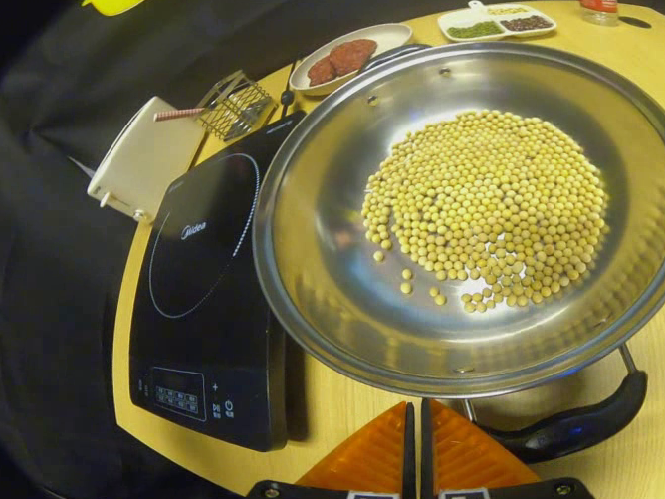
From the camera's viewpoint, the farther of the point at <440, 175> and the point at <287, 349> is the point at <287, 349>.
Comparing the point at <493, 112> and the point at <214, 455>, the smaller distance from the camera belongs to the point at <493, 112>.
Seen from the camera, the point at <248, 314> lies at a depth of 23.7 cm.
